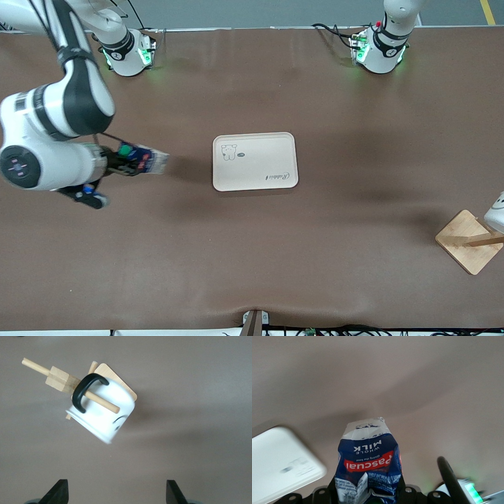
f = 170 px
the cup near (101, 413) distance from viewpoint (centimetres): 26.4
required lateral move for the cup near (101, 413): left
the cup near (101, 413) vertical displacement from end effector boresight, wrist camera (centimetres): up 7.3
